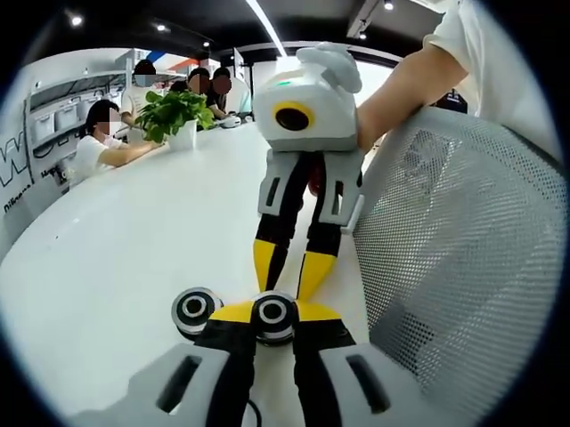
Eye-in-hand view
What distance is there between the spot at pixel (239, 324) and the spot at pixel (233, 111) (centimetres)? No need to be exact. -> around 222 cm
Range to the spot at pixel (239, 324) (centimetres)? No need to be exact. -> around 8 cm
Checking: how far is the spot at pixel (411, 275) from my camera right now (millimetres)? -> around 137 mm
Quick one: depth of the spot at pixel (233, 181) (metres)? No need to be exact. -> around 0.37 m
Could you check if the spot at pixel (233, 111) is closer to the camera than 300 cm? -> yes
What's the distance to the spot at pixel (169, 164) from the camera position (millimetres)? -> around 532 mm
